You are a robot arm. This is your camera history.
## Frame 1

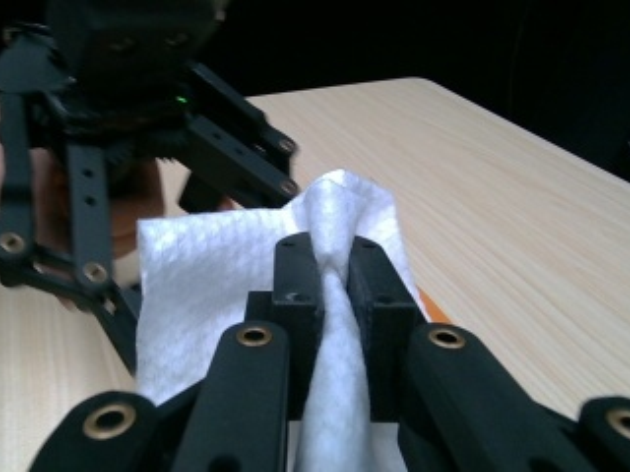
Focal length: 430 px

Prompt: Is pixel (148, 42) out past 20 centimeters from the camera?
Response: No

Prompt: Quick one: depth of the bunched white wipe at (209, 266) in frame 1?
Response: Roughly 11.1 centimeters

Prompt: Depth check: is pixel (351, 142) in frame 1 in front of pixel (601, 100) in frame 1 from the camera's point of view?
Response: Yes

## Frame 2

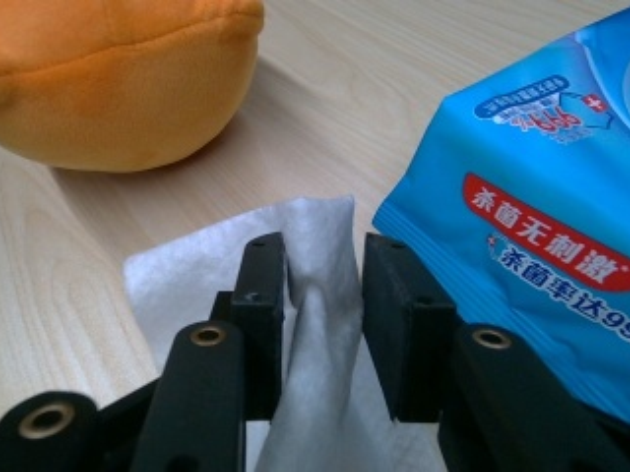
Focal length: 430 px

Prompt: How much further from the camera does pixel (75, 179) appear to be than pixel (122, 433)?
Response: Roughly 14.1 centimeters

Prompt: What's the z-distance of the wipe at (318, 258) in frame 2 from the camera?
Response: Roughly 9.7 centimeters

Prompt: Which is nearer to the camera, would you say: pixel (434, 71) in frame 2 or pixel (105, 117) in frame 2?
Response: Pixel (105, 117) in frame 2

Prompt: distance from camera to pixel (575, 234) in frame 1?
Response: Roughly 38.6 centimeters

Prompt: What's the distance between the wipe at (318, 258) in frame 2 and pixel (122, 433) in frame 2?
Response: Roughly 5.2 centimeters

